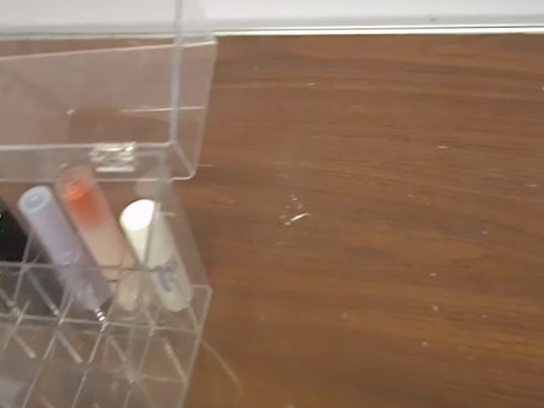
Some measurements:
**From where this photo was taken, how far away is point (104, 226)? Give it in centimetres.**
29.4 cm.

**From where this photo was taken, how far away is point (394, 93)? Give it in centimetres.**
45.5 cm.

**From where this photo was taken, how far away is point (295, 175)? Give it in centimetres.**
40.7 cm.

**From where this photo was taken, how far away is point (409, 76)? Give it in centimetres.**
46.5 cm.

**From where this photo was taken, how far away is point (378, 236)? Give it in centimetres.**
35.9 cm.

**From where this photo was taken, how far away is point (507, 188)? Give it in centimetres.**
37.4 cm.

